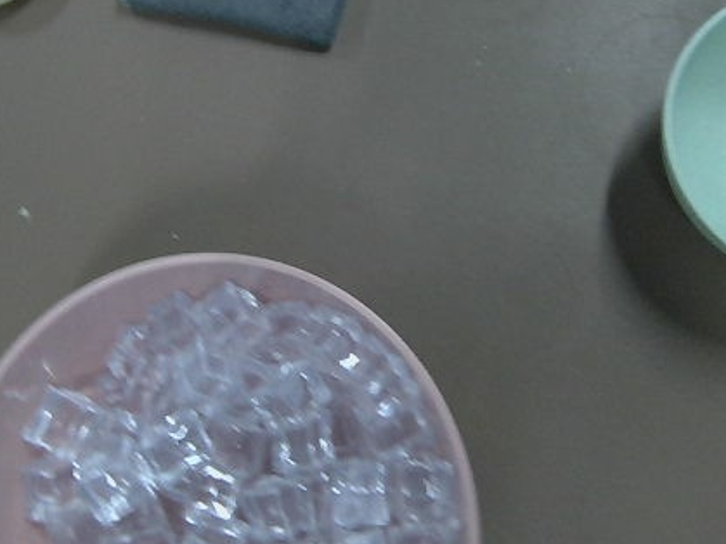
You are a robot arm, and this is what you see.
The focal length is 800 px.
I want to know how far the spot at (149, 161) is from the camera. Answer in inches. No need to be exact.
It's 17 inches away.
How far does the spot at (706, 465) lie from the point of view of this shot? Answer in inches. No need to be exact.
Estimated at 15 inches.
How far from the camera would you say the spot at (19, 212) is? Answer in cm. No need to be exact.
Roughly 43 centimetres.
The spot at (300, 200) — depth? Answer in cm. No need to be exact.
The depth is 41 centimetres.
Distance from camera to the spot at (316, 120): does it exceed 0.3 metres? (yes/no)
Yes.
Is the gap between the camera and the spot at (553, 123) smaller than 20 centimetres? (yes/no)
No.
